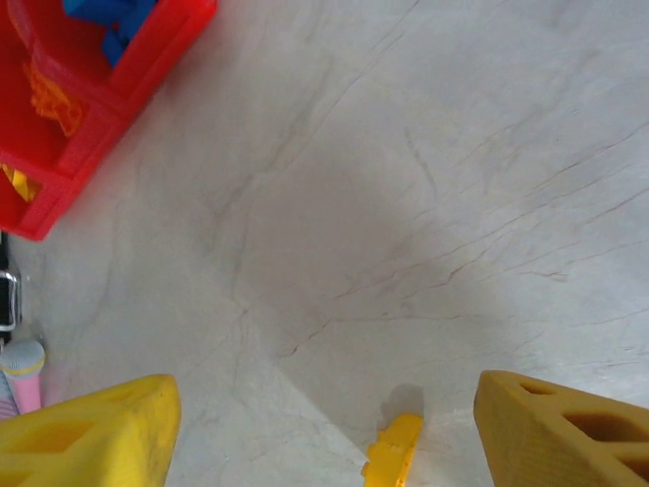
How far are the surface at (426,102) and the surface at (409,128) from each other? 1.6 centimetres.
closer one? the surface at (559,26) / the surface at (120,323) The surface at (559,26).
Which is the more distant of the surface at (409,128) and the surface at (292,120)? The surface at (292,120).
How far back from the lens is the surface at (171,136)? 34.0 centimetres.
Quick one: depth of the surface at (492,223)? 21.2 centimetres.
How far does the camera sit from the surface at (426,102)? 22.0 centimetres.
